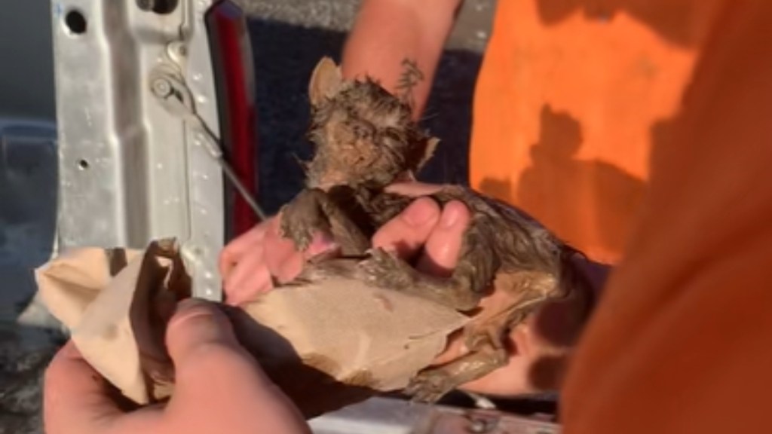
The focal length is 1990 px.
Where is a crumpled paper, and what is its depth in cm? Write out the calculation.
Position in the image: (274, 326)
Endpoints: (41, 298), (440, 350)
Apparent size = √((440 - 41)² + (350 - 298)²) = 402 px
True size ≈ 20.0 cm
Distance = focal length · true size / apparent size = 1990 · 20.0 / 402 = 99.0 cm
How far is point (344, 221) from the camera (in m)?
1.074
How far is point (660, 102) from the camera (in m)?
1.255
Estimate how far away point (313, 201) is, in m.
1.083
